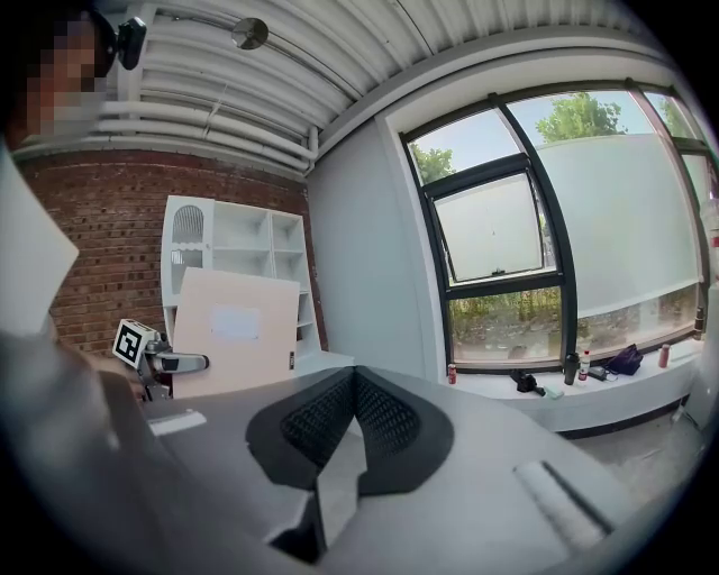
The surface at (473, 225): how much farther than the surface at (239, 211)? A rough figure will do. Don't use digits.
Seventeen centimetres.
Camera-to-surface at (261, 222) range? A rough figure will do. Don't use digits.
One hundred twenty centimetres.
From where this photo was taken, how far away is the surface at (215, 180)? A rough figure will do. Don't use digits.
One hundred five centimetres.
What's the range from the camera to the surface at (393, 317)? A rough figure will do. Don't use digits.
One hundred twenty-four centimetres.
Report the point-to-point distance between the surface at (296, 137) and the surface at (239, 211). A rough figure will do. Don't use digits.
One hundred fourteen centimetres.
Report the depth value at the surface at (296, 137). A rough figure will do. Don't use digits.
One hundred forty-two centimetres.
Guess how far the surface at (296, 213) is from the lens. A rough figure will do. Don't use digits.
One hundred sixty-eight centimetres.
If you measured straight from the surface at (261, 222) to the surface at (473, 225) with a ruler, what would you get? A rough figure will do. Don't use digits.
One hundred seventy-three centimetres.
